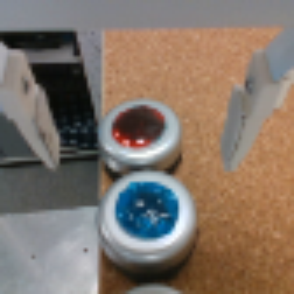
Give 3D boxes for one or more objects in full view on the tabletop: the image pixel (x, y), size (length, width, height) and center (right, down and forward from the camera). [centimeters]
silver jar with blue lid: [148, 218]; [6.6, 6.5, 4.5]; [0.2, 5.5, 25.7] cm
silver jar with blue lid: [134, 134]; [6.5, 6.0, 4.4]; [-0.6, -0.3, 30.4] cm

